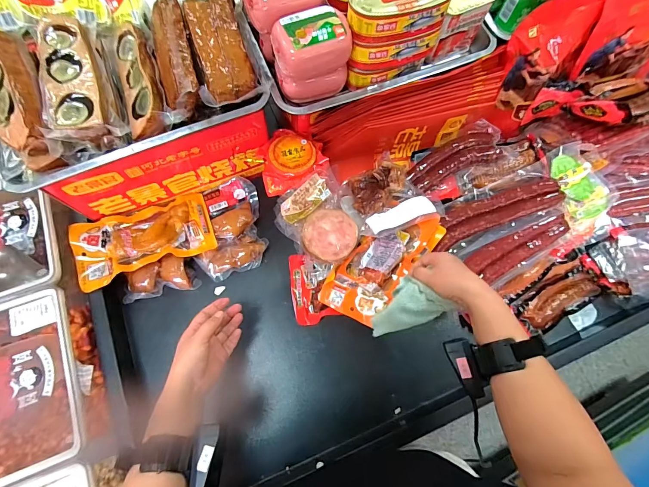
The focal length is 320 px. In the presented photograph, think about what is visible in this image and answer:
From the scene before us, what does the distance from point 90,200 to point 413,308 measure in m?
0.543

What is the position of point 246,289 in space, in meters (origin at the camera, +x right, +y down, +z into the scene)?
(-0.148, 0.088, 0.617)

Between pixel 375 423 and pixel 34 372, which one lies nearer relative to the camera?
pixel 34 372

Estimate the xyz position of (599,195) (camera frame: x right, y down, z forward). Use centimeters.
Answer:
(46.0, -8.0, 54.1)

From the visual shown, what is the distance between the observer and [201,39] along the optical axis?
44.7 cm

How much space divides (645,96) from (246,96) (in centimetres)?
72.0

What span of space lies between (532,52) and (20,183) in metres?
0.762

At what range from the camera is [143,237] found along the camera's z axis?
565 mm

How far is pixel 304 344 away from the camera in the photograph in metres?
0.589

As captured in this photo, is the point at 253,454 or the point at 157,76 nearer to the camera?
the point at 157,76

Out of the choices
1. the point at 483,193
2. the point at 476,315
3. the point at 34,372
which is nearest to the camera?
the point at 476,315

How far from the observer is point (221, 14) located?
1.497 ft

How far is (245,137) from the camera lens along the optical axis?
0.543 meters

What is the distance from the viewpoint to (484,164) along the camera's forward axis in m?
0.593

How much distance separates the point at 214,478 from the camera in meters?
0.364

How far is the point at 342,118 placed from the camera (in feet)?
1.755

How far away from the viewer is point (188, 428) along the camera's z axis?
39.0cm

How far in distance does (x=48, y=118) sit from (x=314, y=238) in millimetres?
390

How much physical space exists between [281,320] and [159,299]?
22.3 centimetres

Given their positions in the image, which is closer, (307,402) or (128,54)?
(128,54)

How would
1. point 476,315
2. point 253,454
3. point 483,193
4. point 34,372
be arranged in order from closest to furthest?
point 476,315, point 34,372, point 253,454, point 483,193

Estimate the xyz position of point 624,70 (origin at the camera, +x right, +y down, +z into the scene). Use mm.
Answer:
(551, -318, 593)

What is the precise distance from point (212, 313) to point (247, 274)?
13.0 cm
